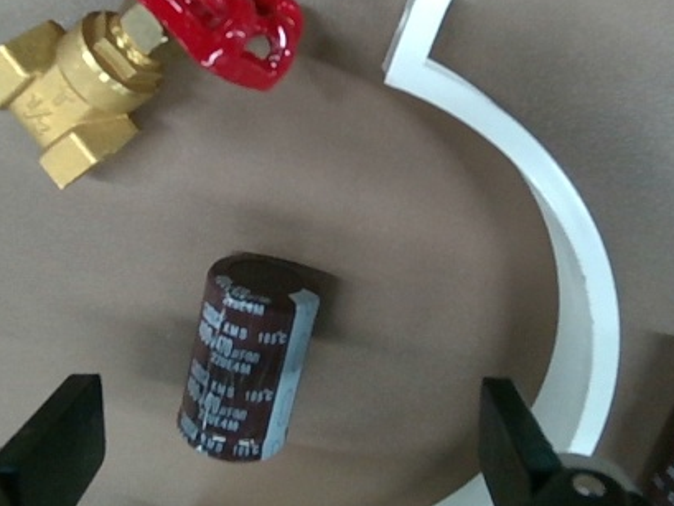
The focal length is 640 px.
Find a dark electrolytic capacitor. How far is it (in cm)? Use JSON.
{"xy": [257, 304], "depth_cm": 15.3}
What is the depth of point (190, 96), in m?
0.170
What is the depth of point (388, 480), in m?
0.196
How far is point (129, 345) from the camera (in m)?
0.188
